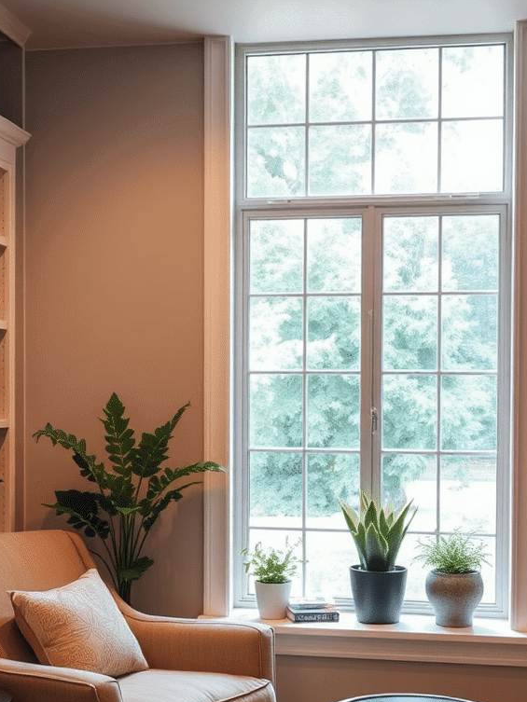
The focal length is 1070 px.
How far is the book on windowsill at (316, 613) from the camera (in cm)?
394.3
